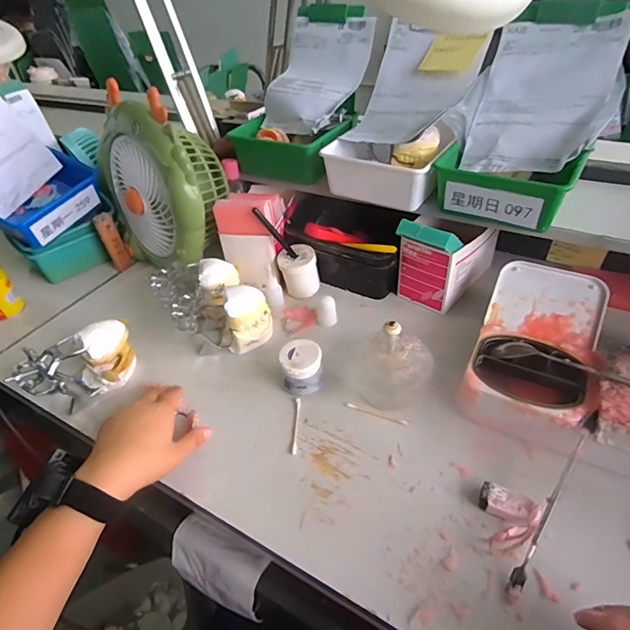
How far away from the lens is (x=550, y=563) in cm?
36.5

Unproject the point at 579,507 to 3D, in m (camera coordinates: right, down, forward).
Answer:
(0.233, 0.170, 0.380)

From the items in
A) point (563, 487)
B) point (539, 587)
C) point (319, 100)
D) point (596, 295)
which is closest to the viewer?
point (539, 587)

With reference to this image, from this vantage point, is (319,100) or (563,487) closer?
(563,487)

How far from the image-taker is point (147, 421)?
1.396ft

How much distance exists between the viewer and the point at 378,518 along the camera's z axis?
1.326ft

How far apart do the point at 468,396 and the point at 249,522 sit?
9.90 inches

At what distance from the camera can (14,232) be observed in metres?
0.66

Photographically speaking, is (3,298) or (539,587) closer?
(539,587)

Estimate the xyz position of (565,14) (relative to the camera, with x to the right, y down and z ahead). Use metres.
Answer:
(0.296, -0.356, 0.509)

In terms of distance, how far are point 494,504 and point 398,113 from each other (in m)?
0.50

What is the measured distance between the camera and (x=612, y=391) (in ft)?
1.36

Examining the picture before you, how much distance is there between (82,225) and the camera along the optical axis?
726mm

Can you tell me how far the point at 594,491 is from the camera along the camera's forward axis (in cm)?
38.7

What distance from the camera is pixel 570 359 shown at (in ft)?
1.48

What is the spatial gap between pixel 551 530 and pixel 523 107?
46.7 centimetres

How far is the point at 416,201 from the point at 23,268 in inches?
27.76

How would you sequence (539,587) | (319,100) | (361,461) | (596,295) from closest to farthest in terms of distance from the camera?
(539,587)
(361,461)
(596,295)
(319,100)

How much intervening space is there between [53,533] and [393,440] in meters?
0.32

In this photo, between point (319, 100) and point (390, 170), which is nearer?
point (390, 170)

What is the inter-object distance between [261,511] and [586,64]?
1.966 feet

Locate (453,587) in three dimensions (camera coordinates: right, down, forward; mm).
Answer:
(115, 227, 359)

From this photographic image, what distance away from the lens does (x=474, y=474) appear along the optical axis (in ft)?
1.40
